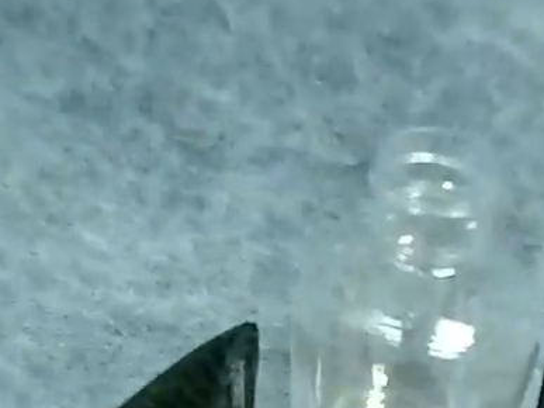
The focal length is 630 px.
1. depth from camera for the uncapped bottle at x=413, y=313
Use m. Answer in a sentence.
From where the picture was taken, the uncapped bottle at x=413, y=313 is about 0.12 m away.
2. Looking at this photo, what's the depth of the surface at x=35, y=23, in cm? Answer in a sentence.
The camera is separated from the surface at x=35, y=23 by 11 cm.
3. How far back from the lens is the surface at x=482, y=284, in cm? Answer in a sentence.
From the lens, the surface at x=482, y=284 is about 12 cm away.
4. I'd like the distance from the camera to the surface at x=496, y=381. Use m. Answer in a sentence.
The estimated depth of the surface at x=496, y=381 from the camera is 0.13 m.
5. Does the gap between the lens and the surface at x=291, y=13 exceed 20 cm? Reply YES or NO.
NO
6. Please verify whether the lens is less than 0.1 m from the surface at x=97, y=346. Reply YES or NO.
NO
